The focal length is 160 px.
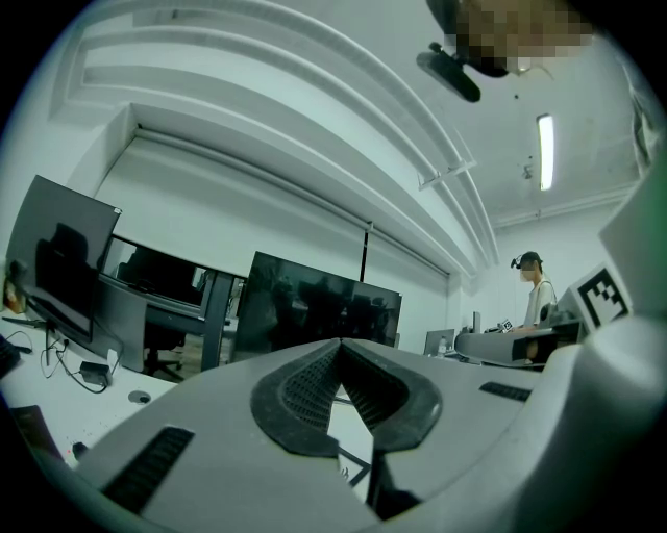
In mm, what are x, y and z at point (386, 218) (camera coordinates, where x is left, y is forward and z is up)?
(-369, 1089, 342)

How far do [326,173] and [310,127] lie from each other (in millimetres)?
271

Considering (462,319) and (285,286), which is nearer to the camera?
(285,286)

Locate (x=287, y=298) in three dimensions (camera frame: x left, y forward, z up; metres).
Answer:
(0.125, 0.388, -0.087)

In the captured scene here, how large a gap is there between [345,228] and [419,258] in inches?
39.04

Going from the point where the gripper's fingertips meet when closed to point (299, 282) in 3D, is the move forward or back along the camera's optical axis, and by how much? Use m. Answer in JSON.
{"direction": "forward", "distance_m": 0.300}

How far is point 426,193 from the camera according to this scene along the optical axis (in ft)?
3.826

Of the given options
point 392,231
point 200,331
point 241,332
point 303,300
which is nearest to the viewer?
point 241,332

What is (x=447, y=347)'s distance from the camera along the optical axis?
1085 millimetres

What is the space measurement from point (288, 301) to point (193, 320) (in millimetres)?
590

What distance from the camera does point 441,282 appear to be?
192.8 cm

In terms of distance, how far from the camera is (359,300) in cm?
52.0

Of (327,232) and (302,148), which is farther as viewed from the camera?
(327,232)

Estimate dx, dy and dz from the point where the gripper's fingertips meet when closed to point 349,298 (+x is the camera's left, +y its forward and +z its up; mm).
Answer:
(-37, 389, -56)

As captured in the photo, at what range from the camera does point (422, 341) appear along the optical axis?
4.897 feet

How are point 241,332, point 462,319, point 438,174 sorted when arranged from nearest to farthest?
point 241,332 < point 438,174 < point 462,319

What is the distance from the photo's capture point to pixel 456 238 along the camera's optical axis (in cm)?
163.9

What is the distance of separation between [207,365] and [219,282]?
1.318 ft

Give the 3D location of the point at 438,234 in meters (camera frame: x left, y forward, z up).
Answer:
(-1.074, 1.455, 0.315)

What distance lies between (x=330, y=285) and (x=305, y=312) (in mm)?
109

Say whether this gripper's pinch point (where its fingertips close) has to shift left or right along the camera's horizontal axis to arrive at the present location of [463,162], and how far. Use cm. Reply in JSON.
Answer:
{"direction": "right", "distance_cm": 75.4}

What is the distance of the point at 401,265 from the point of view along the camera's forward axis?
1.393m

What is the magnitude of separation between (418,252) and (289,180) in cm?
140.4

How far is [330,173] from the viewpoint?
79.3 cm

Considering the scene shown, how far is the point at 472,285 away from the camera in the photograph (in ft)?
7.743

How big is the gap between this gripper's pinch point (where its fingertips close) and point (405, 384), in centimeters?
6.6

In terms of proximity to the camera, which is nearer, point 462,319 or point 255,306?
point 255,306
